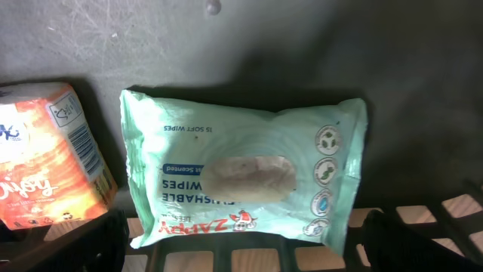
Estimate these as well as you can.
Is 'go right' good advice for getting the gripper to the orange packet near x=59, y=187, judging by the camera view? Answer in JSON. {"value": "no"}
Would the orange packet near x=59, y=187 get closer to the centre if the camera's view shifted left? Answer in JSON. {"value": "yes"}
